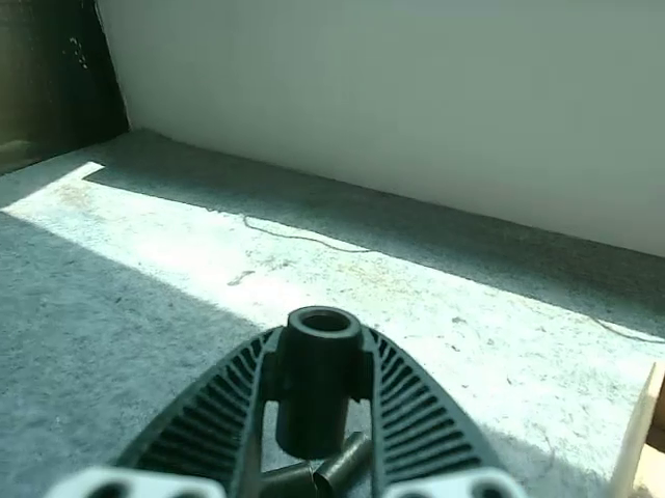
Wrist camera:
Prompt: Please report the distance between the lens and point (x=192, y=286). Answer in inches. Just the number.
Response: 15.7

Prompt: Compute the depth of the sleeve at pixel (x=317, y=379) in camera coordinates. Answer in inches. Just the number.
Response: 4.5

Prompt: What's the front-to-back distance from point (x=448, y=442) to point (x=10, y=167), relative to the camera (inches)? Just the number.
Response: 22.6

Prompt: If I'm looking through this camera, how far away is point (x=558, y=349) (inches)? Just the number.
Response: 13.1

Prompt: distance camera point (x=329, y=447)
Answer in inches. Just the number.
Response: 4.9

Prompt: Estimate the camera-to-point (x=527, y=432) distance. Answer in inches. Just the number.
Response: 10.9

